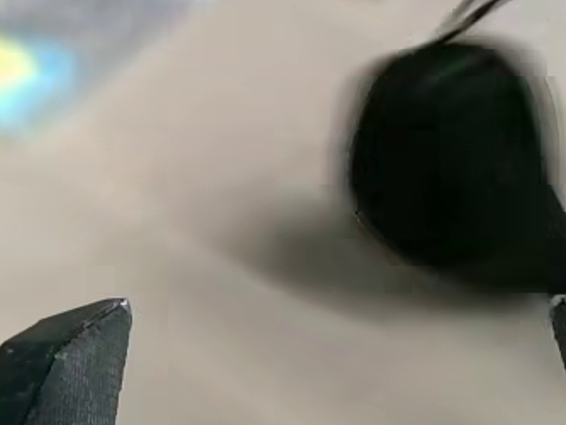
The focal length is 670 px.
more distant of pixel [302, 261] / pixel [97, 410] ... pixel [302, 261]
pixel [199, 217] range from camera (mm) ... 267
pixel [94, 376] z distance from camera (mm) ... 83
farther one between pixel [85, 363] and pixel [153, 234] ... pixel [153, 234]
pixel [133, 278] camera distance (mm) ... 232
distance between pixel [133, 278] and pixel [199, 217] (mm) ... 45
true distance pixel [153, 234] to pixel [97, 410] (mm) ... 175
